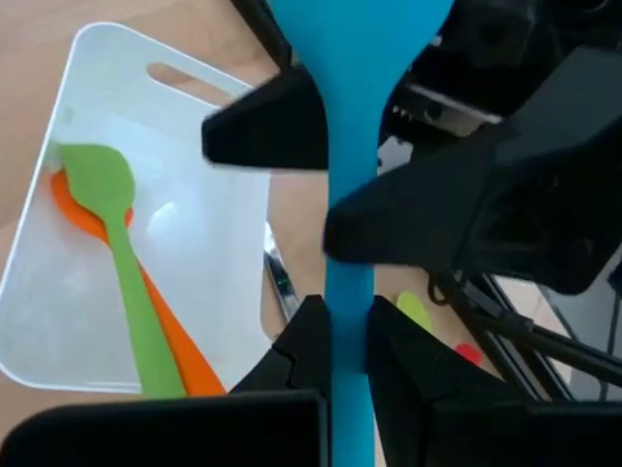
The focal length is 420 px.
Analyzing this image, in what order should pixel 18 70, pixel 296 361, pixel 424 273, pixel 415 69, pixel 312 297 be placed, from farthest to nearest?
pixel 424 273, pixel 18 70, pixel 415 69, pixel 312 297, pixel 296 361

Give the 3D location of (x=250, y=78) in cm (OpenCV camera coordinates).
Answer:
(-5.9, -15.0, 40.8)

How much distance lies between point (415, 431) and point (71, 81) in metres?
0.252

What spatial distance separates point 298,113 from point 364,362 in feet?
0.252

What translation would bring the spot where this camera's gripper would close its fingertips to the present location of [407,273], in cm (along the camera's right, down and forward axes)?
(9.6, 2.3, 35.1)

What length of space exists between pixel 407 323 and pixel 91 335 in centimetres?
23.9

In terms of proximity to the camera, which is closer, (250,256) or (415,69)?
(415,69)

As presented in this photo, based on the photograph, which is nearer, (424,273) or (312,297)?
(312,297)

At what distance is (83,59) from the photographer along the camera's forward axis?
0.777ft

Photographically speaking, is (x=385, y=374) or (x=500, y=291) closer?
(x=385, y=374)

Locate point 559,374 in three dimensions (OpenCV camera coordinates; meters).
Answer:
(0.331, 0.188, 0.556)

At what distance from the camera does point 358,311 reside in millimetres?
93

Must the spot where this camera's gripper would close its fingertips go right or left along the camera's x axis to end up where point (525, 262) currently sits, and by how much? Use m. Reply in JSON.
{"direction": "right", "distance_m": 0.053}

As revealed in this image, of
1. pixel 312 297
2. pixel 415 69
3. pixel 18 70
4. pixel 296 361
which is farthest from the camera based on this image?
pixel 18 70

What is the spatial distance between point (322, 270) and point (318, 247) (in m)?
0.022

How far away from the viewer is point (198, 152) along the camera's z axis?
0.340m

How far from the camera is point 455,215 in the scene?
0.099 metres

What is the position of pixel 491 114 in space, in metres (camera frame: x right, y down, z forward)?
(0.059, -0.038, 0.137)

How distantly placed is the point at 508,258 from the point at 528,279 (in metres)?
0.011

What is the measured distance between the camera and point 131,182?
27.8cm

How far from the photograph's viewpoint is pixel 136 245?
11.57 inches

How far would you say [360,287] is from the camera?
0.094 m

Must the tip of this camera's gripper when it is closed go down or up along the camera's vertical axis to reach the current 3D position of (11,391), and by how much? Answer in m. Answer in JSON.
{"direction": "down", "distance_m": 0.067}

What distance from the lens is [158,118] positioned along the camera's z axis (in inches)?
12.33

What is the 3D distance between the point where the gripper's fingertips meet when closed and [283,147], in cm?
5.5

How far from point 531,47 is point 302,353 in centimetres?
11.2

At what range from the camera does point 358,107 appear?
0.090 m
